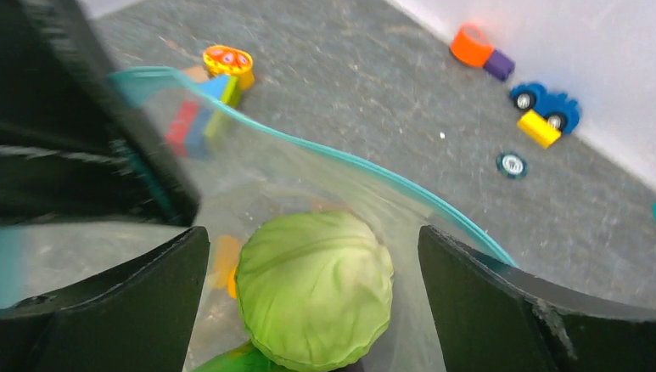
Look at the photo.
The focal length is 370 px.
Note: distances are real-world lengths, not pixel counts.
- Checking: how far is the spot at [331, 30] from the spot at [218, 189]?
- 31.3 cm.
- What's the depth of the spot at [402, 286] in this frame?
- 37.9 cm.
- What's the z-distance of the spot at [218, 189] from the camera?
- 41.0 cm.
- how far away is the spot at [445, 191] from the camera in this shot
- 44.1 cm.
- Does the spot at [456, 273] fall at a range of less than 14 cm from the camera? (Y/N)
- Y.
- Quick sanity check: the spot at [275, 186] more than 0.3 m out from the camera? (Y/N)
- Y.
